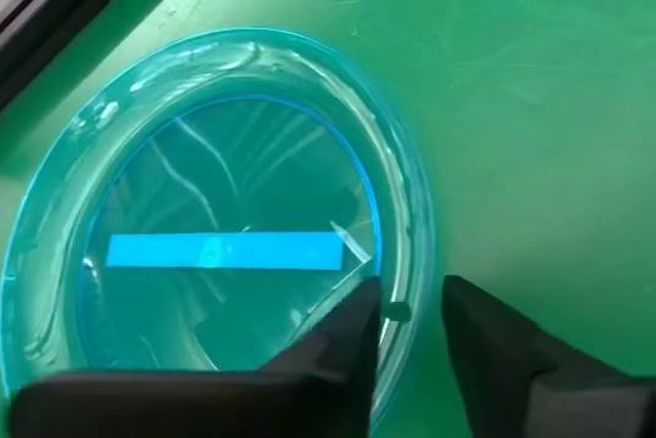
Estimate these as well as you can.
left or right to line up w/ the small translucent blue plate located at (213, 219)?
Left
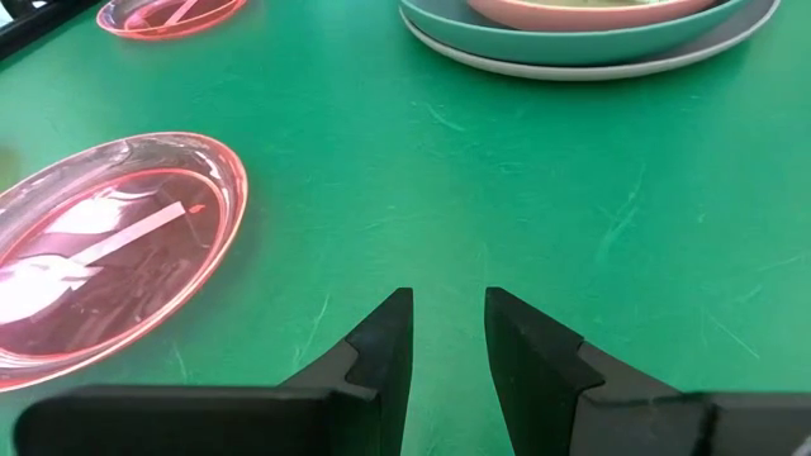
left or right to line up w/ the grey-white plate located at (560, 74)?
Right
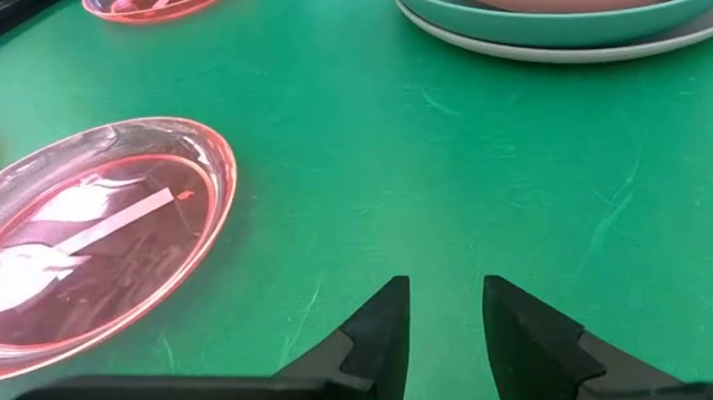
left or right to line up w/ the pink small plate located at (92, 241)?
Left
